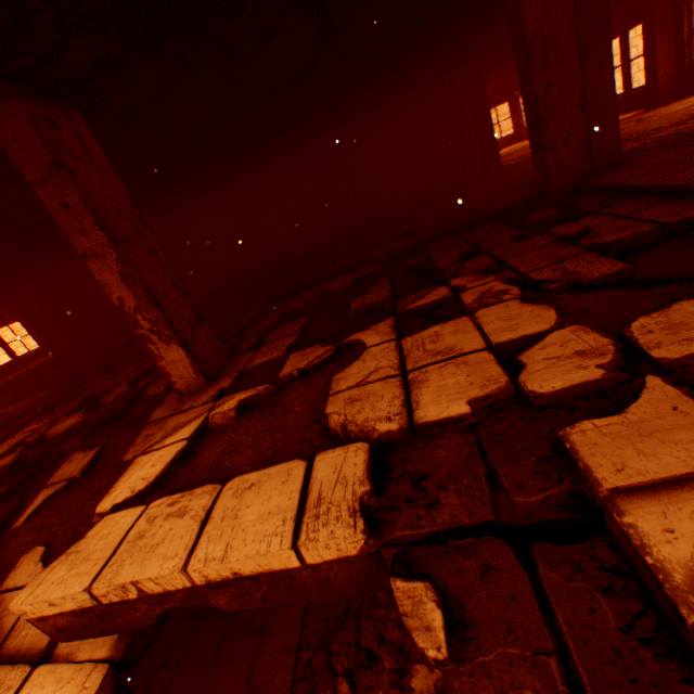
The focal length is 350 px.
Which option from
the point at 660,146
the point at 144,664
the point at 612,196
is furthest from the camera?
the point at 660,146

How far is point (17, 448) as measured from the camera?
15.8ft

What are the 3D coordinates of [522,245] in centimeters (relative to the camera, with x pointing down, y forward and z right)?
(-108, 368, 186)

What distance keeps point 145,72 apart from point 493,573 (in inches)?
175

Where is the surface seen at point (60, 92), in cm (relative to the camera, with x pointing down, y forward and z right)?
(-208, 283, -234)

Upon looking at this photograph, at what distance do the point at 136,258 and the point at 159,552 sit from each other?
257 centimetres

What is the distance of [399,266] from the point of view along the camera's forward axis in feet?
17.8

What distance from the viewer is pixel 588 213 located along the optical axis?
3859 mm

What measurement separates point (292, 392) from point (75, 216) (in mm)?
2371

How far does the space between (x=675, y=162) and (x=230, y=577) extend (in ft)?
18.8

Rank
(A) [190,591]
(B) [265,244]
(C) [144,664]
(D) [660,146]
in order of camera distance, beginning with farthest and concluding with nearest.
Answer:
(B) [265,244] > (D) [660,146] > (C) [144,664] > (A) [190,591]

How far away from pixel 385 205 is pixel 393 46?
194 inches

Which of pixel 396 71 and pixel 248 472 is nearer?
pixel 248 472

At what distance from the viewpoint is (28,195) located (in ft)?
14.8

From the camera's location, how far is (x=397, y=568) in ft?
4.19

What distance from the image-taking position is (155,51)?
273 centimetres

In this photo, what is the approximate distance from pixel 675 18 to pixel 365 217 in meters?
8.02

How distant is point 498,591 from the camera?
3.61 feet

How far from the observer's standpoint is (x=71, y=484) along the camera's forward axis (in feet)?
12.6

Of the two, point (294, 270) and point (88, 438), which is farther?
point (294, 270)

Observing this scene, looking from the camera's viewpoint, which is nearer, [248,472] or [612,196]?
[248,472]

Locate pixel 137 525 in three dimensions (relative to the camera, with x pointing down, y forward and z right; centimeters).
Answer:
(101, 197, -119)

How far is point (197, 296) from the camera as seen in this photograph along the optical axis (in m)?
11.5
